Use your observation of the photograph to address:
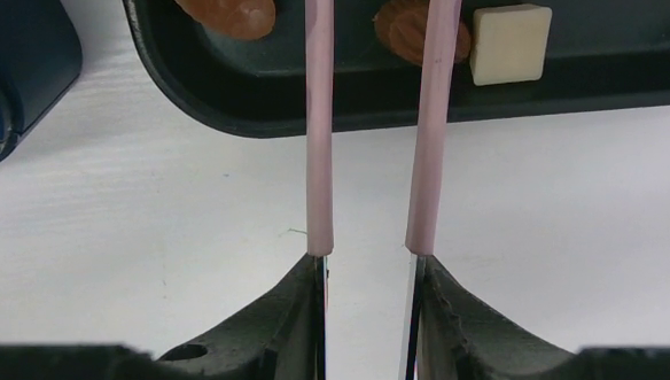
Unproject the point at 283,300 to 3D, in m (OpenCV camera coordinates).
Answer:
(-0.010, 0.022, 0.100)

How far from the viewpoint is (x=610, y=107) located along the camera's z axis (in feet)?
0.624

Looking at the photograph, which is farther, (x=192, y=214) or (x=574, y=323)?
(x=574, y=323)

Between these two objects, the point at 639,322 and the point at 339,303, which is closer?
the point at 339,303

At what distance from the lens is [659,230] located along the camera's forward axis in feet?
0.860

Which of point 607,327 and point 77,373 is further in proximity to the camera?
point 607,327

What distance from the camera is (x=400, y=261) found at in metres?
0.252

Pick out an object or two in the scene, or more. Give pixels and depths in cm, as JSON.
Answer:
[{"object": "pink tweezers", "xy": [318, 95], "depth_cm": 11.5}]

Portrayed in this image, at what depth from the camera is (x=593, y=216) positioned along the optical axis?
0.251 m

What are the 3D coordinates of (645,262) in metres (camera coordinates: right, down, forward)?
(0.181, 0.042, 0.274)

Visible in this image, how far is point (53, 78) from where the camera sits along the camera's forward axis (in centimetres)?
15.8

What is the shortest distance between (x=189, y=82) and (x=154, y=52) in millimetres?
15

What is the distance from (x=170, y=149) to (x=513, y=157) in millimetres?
151

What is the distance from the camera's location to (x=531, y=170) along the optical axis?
0.231 metres

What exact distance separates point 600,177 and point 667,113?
4.2 centimetres

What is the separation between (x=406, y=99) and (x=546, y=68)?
6.2cm

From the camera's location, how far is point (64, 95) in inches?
7.51

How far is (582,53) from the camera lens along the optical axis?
0.660ft
